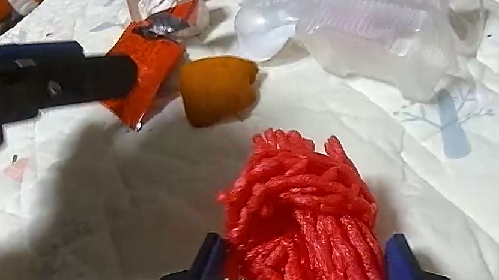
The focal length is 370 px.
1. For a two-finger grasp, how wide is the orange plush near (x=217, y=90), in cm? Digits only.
4.3
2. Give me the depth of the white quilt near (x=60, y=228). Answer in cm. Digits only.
17.3
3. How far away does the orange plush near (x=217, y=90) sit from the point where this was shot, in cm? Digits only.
20.2
